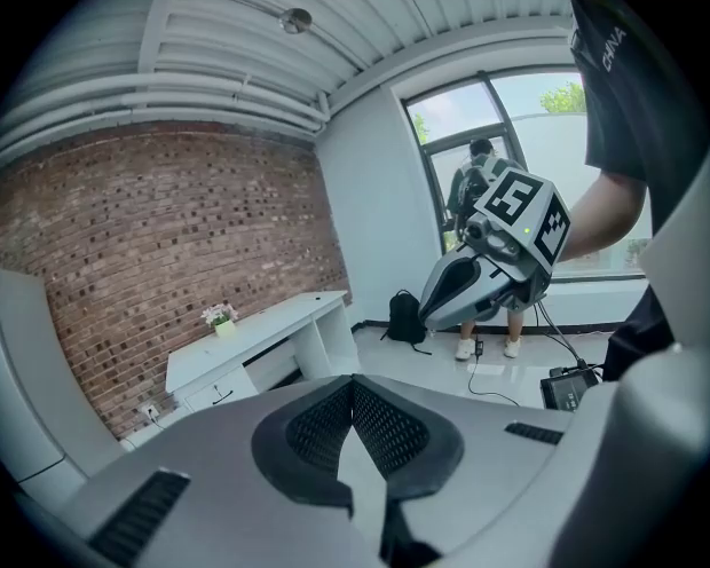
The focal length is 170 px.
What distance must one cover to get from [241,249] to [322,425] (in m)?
1.58

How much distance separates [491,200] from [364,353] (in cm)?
180.7

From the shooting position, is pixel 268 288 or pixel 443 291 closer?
pixel 443 291

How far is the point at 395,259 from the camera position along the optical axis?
191.1 cm

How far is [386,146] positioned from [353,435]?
2.53 m

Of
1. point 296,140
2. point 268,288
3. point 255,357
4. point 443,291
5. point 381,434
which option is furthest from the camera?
point 296,140

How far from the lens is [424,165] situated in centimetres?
153.6

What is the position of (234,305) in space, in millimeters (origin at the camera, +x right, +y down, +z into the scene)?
(-970, 167, 1219)

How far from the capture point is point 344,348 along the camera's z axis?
147.8 centimetres

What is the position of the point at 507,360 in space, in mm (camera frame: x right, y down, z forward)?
(1235, 607, 1060)

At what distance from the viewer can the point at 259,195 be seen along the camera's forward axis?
1.42 m

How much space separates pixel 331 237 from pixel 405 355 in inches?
63.58

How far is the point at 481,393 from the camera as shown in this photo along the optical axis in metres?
0.90

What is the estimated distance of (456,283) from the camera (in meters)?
0.20

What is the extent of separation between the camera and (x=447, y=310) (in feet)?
0.57

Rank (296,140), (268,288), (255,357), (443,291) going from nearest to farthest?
(443,291)
(255,357)
(268,288)
(296,140)

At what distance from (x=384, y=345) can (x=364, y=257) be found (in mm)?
1070

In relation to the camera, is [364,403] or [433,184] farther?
[433,184]

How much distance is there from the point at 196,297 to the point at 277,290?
69.5 cm

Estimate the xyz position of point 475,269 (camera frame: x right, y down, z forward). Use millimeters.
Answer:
(134, -16, 170)

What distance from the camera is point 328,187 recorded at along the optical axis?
209.3 cm

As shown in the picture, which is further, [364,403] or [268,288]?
[268,288]

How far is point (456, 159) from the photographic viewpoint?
4.846 ft
